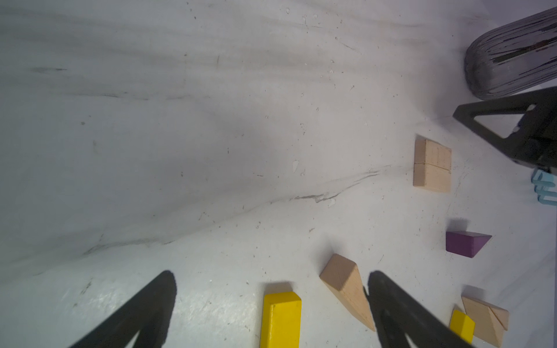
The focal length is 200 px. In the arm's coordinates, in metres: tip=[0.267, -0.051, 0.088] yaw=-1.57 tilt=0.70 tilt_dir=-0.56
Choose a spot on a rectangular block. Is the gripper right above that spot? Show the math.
Rectangular block: at (281, 320)
Spot straight below the gripper: (239, 247)
Gap right in the image: about 0.033 m
Gap up in the image: about -0.055 m
Image right, in the arm's axes = (cos(yaw), sin(yaw)) = (cos(-1.57), sin(-1.57)) = (0.001, -1.000)
Image up, in the arm's axes = (-sin(yaw), cos(yaw)) = (1.000, 0.001)
Move = gap right * image right + gap up * image up = 0.033 * (0.001, -1.000) + (-0.055) * (1.000, 0.001) = (-0.055, -0.033) m
New position = tip + move = (0.267, -0.051) + (-0.055, -0.033) = (0.212, -0.084) m
Length of the move = sqrt((-0.055)^2 + (-0.033)^2) = 0.064 m
Lined up (within 0.02 m)? 0.064 >= 0.02, so no
